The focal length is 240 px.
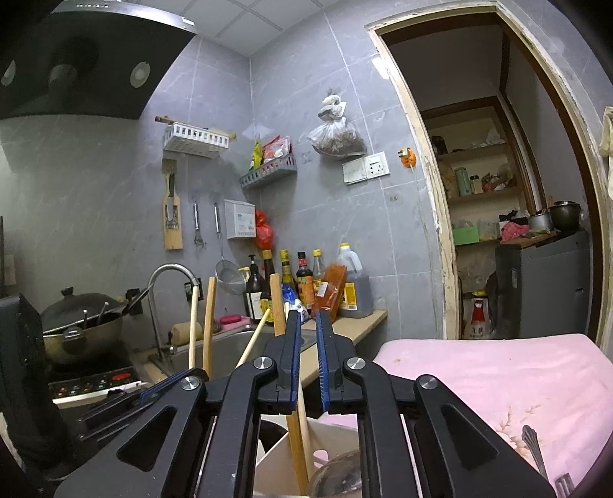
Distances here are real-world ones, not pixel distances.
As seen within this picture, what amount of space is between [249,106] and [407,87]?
0.844 metres

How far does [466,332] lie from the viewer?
1.366m

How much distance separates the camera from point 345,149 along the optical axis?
2.464 ft

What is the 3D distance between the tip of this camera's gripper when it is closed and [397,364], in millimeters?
330

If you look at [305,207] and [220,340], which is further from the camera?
[305,207]

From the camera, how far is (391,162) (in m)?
0.719

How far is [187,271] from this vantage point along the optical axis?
550mm

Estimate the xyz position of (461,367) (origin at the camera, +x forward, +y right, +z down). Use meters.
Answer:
(0.289, 0.255, 0.182)

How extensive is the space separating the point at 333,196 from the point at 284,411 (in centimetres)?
85.1

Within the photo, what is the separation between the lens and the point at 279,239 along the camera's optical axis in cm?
104.1

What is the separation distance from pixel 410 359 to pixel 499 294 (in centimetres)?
127.5

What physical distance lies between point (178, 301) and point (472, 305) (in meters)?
1.796

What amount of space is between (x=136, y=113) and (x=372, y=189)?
3.004 feet

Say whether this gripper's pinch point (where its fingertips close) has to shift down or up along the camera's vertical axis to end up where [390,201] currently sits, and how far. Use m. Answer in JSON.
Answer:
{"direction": "up", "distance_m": 0.220}

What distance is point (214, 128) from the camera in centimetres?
91.2

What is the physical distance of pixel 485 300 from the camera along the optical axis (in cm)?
128.8

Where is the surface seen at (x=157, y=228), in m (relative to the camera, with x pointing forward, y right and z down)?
(0.691, -0.501, -0.094)

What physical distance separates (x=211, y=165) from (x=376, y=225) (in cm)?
70.7

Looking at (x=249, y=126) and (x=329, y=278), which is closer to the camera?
(x=329, y=278)

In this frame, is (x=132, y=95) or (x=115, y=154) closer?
(x=132, y=95)

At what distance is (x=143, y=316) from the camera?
60.7 centimetres

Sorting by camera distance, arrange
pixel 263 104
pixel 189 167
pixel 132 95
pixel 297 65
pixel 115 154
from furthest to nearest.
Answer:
pixel 263 104 > pixel 297 65 > pixel 189 167 > pixel 115 154 > pixel 132 95

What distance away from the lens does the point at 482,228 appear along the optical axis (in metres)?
1.496

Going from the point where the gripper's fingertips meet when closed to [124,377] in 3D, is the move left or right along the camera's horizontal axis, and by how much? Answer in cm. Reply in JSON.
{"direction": "left", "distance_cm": 31.1}

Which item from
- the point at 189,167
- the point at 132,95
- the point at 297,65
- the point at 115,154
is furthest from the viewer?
the point at 297,65

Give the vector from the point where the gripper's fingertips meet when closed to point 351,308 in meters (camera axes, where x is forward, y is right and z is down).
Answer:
(0.612, 0.152, 0.134)

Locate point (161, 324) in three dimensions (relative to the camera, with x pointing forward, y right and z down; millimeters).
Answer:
(658, -474, 228)
